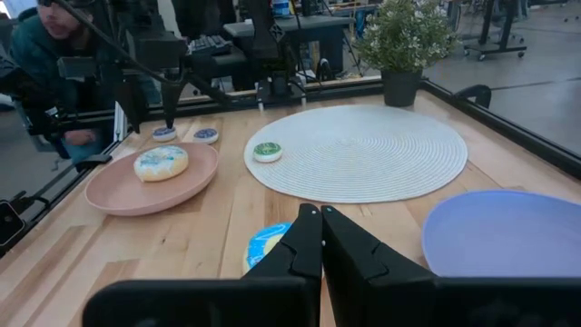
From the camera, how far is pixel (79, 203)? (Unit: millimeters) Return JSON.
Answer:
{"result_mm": 439}
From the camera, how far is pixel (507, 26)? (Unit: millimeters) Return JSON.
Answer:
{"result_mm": 3513}
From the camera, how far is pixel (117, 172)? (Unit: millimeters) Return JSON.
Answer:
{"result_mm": 480}
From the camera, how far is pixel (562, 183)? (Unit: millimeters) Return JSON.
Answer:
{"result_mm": 366}
